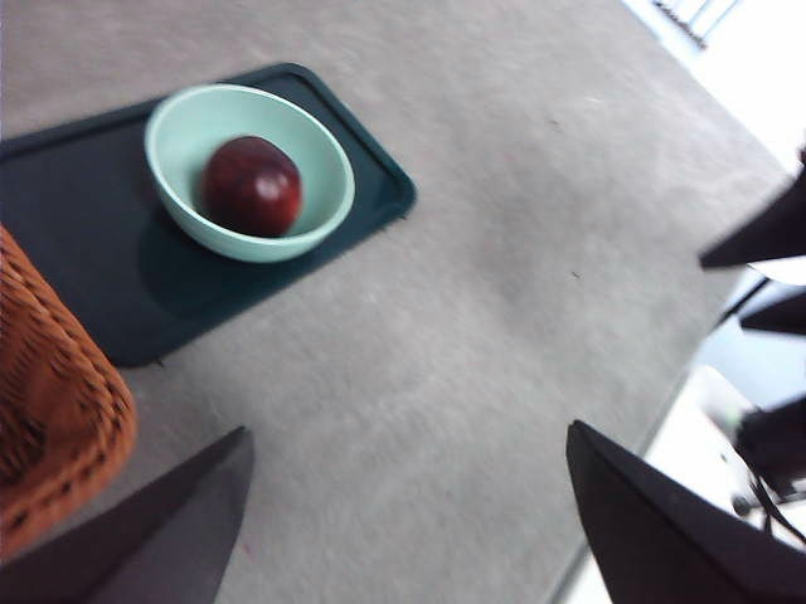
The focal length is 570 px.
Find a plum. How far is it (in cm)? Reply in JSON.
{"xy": [252, 185], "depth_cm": 34.3}
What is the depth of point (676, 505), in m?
0.086
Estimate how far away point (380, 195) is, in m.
0.454
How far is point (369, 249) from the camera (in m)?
0.428
